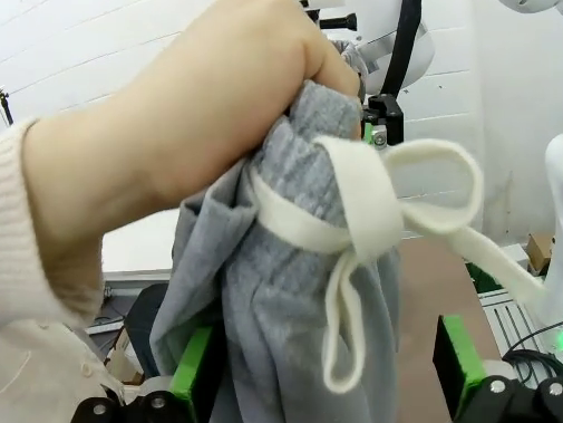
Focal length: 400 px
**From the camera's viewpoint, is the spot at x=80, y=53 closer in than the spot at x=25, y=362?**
nope

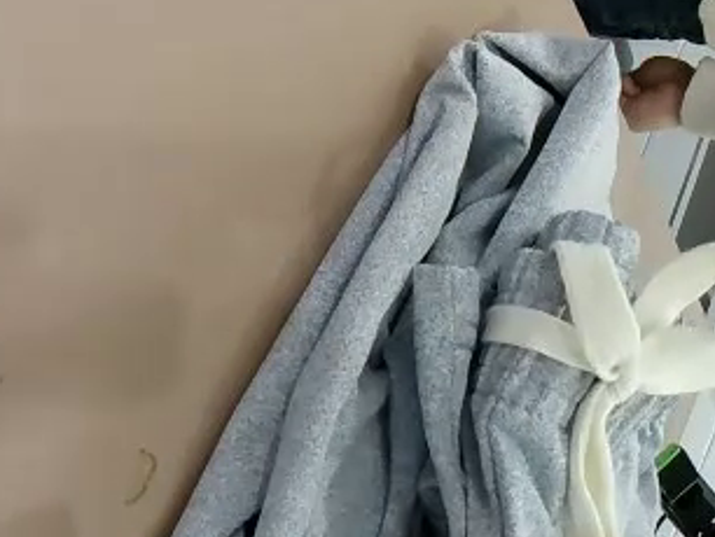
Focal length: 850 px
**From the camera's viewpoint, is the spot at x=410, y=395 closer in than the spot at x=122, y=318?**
nope

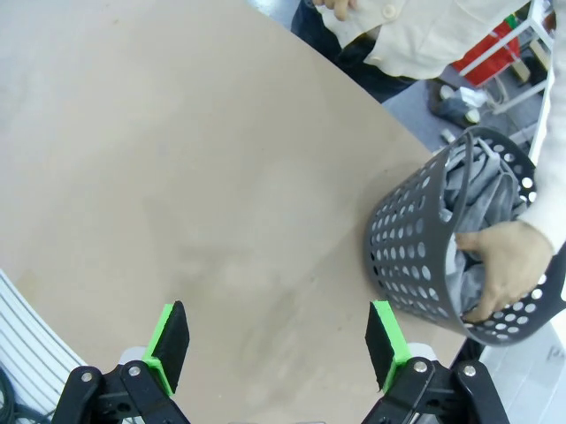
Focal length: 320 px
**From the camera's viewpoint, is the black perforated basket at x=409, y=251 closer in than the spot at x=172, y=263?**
yep

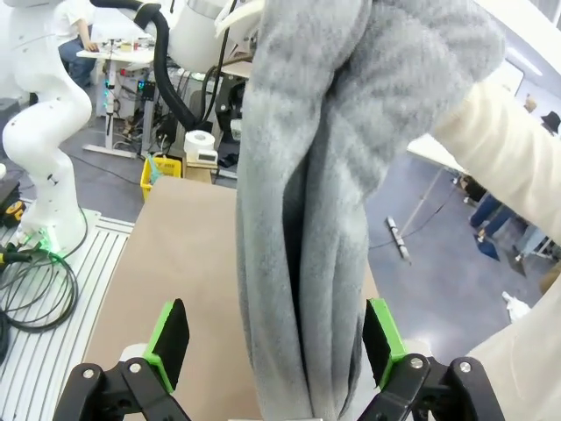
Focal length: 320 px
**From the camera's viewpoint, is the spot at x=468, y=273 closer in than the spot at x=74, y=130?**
nope

